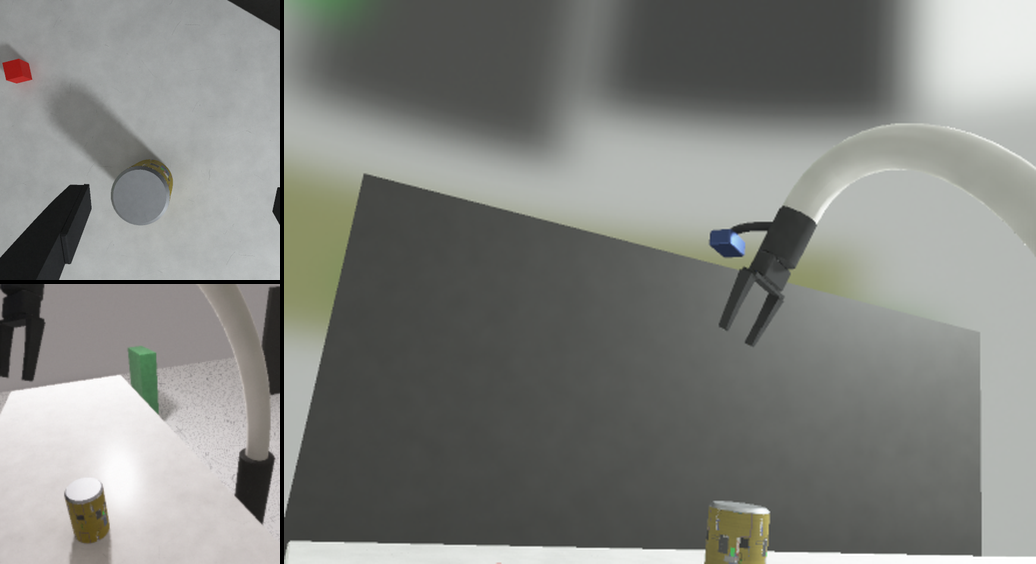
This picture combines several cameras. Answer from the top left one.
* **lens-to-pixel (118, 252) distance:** 469 millimetres
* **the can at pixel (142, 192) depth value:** 350 millimetres
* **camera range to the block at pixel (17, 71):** 461 millimetres
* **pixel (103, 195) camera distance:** 472 millimetres
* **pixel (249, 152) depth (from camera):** 435 millimetres
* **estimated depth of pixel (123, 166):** 466 millimetres
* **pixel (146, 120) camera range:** 459 millimetres
